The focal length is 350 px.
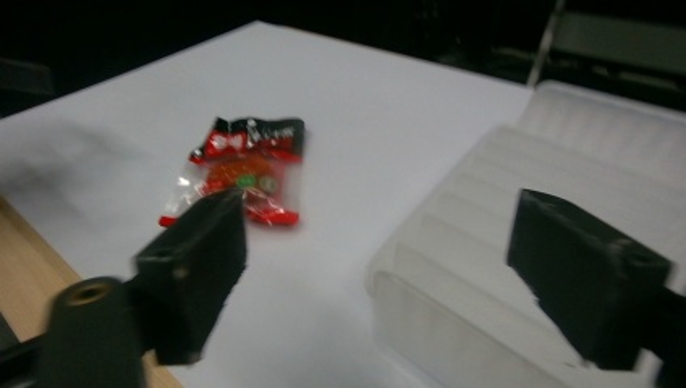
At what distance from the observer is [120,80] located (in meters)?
0.53

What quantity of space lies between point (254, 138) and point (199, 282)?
32.2 cm

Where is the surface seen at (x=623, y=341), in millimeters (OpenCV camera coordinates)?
(54, 28, 67)

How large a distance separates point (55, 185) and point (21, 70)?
0.371 feet

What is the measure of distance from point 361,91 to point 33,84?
1.133 ft

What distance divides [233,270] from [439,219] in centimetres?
20.9

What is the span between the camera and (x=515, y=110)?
427 mm

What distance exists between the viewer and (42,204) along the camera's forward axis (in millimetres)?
335

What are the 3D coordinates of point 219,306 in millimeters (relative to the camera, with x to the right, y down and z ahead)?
(-27, 25, 77)

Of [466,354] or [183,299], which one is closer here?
[183,299]

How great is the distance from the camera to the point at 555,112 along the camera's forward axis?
28.7cm

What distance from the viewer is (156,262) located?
0.06 meters

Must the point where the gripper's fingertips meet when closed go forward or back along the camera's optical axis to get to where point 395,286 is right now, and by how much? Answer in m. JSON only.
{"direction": "forward", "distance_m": 0.048}

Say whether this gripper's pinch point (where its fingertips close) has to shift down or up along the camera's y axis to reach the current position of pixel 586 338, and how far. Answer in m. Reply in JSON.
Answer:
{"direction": "down", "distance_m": 0.023}

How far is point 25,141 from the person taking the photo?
0.41 meters

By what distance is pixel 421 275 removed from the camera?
0.816 feet

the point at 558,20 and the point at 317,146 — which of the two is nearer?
the point at 317,146

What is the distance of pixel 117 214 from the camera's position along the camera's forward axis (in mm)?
322

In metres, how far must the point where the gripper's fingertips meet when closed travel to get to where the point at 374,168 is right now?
0.25

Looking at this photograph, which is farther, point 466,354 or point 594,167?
point 594,167

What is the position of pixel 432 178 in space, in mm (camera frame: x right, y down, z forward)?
(88, -15, 342)

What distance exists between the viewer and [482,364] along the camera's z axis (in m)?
0.15

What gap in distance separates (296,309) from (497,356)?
14.1cm

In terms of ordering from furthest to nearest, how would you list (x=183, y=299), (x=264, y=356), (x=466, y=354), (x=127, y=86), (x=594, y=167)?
(x=127, y=86) > (x=594, y=167) > (x=264, y=356) > (x=466, y=354) > (x=183, y=299)

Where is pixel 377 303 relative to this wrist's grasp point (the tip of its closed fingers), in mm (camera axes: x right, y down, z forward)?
(10, 52, 75)

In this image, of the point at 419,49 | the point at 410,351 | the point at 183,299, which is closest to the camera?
the point at 183,299

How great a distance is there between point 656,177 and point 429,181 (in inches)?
6.59
